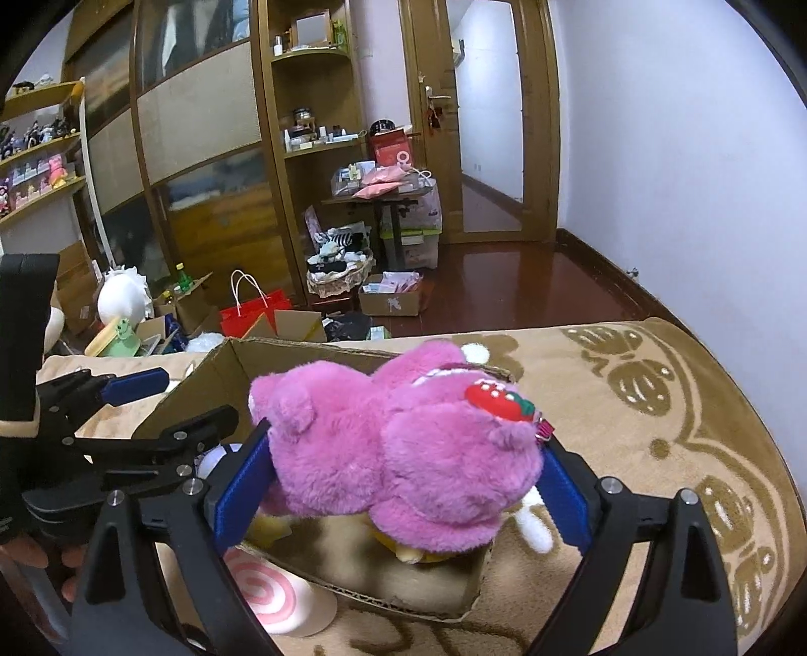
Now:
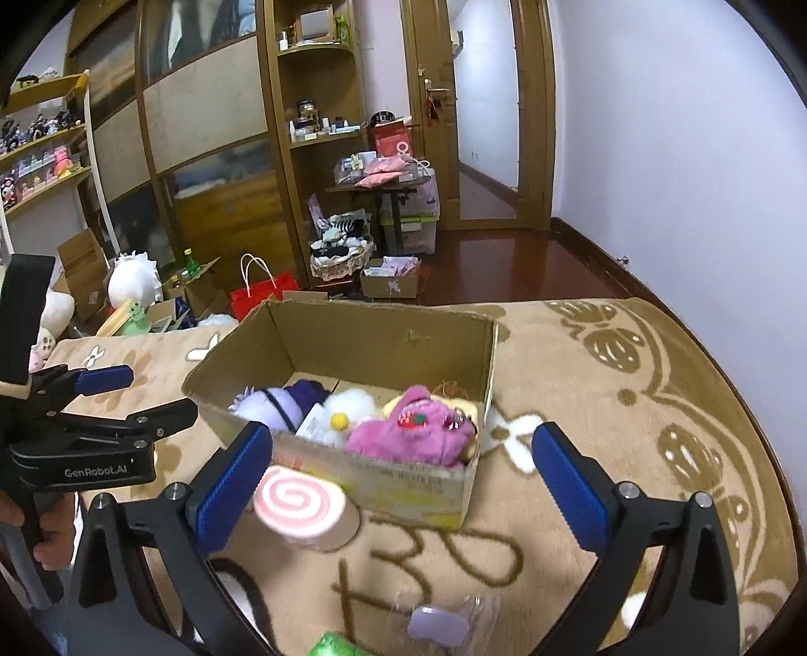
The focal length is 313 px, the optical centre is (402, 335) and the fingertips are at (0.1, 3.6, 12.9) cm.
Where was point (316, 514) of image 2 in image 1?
[281, 608]
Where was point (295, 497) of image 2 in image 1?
[258, 589]
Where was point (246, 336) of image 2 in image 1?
[209, 381]
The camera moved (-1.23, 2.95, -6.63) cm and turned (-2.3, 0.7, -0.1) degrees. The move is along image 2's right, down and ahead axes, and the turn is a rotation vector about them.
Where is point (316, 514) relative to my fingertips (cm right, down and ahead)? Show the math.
Match in image 1: (281, 608)
Lens distortion: too large to triangulate
Depth ≈ 18.9 cm
Right of the camera ≈ -6.1 cm
Down from the camera ≈ 12.7 cm
Offset = (right, down, depth) − fingertips = (-6.1, 12.7, 18.9) − (0.1, 3.6, 12.9) = (-6.2, 9.1, 6.0) cm
Between the fingers? no
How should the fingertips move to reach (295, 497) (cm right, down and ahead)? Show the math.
Match in image 1: (258, 589)
Lens distortion: too large to triangulate
Depth ≈ 20.1 cm
Right of the camera ≈ -8.0 cm
Down from the camera ≈ 12.1 cm
Offset = (right, down, depth) − fingertips = (-8.0, 12.1, 20.1) − (0.1, 3.6, 12.9) = (-8.1, 8.5, 7.2) cm
Between the fingers? no
